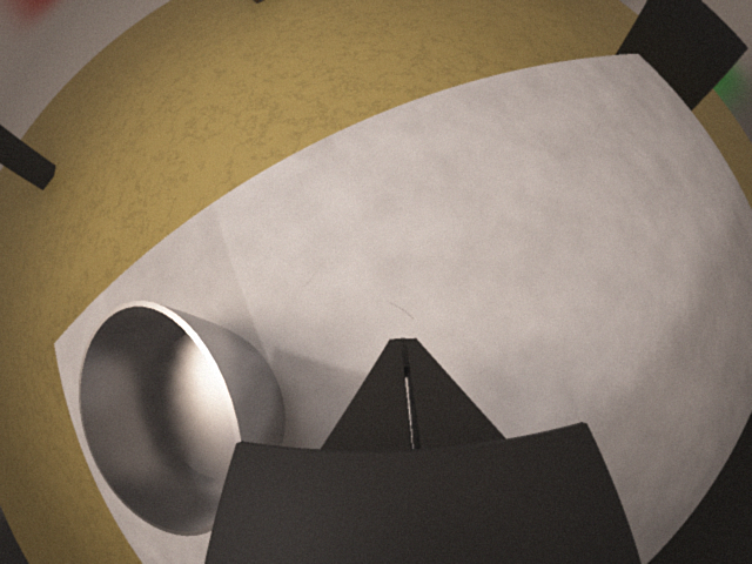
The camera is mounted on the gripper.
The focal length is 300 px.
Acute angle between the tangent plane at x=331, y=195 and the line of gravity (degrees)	90°
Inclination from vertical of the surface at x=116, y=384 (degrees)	4°
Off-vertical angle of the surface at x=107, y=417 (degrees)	3°
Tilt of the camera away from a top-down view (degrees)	13°
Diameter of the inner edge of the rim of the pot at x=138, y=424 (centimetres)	13.9 cm
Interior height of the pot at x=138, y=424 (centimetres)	7.9 cm
